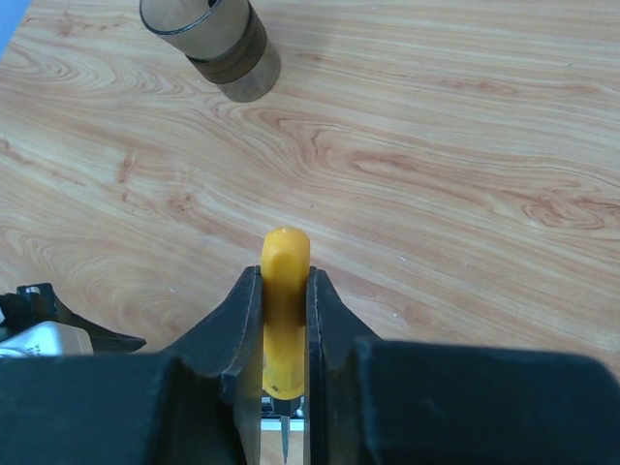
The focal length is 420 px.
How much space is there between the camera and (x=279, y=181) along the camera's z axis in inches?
13.98

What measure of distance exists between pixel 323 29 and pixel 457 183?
0.637 ft

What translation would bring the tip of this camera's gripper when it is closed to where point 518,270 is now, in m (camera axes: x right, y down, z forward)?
(0.152, 0.008, 0.132)

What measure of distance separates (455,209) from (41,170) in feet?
1.468

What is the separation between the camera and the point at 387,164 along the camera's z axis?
1.079 ft

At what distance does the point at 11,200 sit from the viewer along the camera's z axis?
18.28 inches

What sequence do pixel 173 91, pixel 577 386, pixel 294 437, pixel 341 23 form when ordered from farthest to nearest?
pixel 173 91 → pixel 341 23 → pixel 294 437 → pixel 577 386

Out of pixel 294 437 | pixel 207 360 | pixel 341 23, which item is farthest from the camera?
pixel 341 23

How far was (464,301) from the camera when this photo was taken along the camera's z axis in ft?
0.937

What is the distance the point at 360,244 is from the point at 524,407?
28.7 cm

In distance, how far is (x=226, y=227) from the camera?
1.182ft

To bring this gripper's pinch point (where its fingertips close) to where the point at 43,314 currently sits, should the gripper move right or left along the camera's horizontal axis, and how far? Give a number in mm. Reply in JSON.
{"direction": "left", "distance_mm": 96}

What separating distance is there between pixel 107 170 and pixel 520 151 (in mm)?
384

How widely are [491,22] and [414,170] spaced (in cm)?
13.4

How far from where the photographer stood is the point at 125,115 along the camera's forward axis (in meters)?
0.438

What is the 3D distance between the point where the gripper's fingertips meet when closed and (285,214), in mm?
199

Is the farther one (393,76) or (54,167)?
(54,167)

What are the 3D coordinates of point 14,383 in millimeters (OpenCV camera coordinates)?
(-24, 12, 32)

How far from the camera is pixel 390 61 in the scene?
352 mm

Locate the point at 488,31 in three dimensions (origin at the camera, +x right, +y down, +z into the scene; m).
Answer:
(0.139, -0.157, 0.332)

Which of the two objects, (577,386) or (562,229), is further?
(562,229)

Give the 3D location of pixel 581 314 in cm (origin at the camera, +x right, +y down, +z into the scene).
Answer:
(16.5, 5.0, 26.4)

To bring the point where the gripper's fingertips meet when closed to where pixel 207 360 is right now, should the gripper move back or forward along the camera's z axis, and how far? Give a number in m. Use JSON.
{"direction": "back", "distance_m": 0.077}

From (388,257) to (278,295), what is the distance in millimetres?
192

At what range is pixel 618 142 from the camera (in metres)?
0.283

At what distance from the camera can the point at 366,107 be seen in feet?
1.141

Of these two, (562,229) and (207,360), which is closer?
(207,360)
